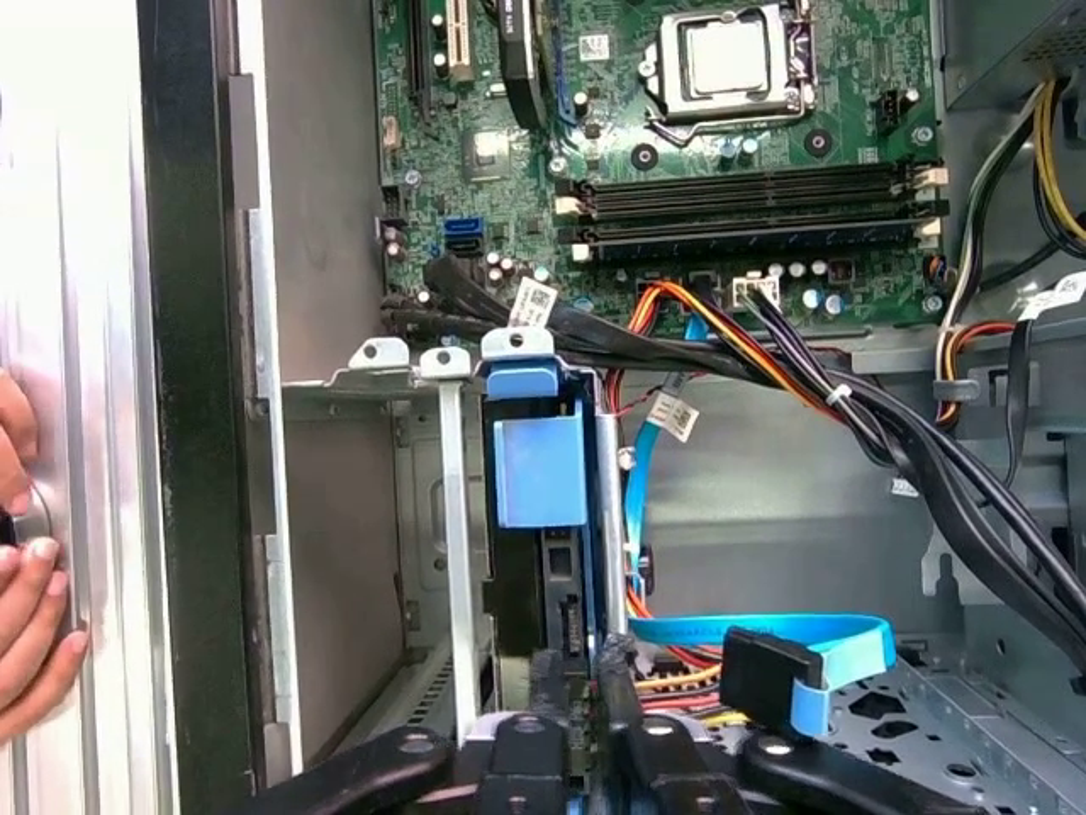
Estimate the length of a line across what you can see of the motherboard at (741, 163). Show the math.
True span ≈ 24.1 cm
Opposite edges: (380, 163), (939, 163)
Apparent span = 939 − 380 = 559 px
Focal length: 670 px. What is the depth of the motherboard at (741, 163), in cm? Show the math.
Distance = focal length × true span / apparent span = 670 × 24.1 / 559 = 28.9 cm
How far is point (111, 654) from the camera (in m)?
0.344
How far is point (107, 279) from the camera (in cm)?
34.3
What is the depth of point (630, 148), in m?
0.297
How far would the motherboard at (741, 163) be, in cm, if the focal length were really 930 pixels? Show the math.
Distance = focal length × true span / apparent span = 930 × 24.1 / 559 = 40.1 cm
